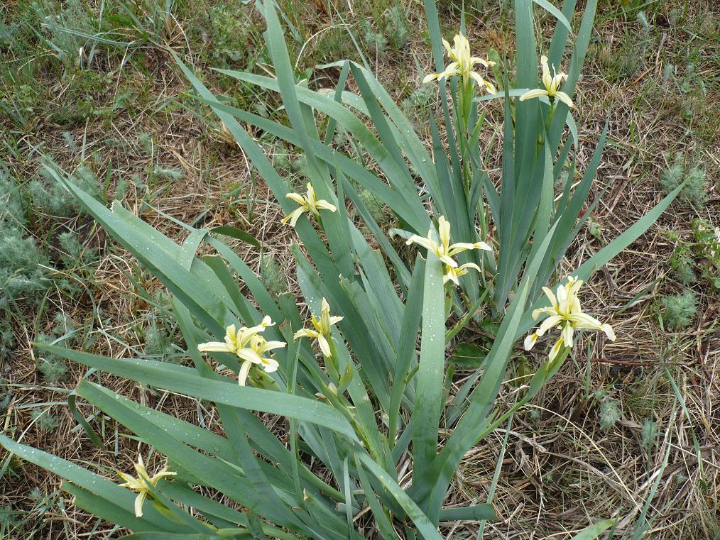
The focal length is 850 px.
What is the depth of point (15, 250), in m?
0.918
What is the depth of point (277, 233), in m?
0.965
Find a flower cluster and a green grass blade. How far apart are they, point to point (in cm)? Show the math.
Flower cluster: at (564, 317), depth ~ 60.2 cm
Green grass blade: at (210, 389), depth ~ 57.2 cm
Gap across the image ~ 24.9 cm
Depth gap = 60.2 - 57.2 = 3.0 cm
Total distance = sqrt(gap across the image**2 + depth gap**2) = sqrt(24.9**2 + 3.0**2) = 25.1 cm
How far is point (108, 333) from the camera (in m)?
0.910
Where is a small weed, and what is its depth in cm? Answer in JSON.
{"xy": [687, 177], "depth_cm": 87.9}
